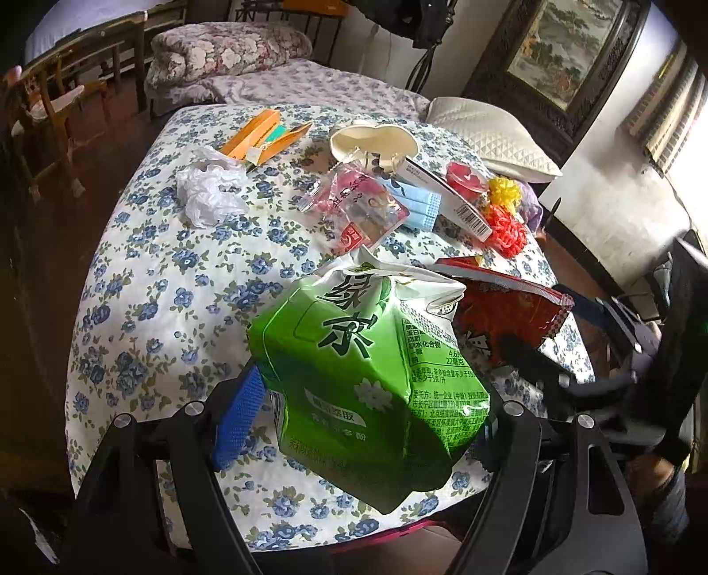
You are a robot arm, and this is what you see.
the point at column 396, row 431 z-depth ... 72 mm
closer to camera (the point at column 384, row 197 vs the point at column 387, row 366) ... The point at column 387, row 366
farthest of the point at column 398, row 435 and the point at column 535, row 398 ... The point at column 535, row 398
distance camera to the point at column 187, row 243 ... 180 mm
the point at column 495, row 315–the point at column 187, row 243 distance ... 236 mm
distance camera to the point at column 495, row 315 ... 177 mm
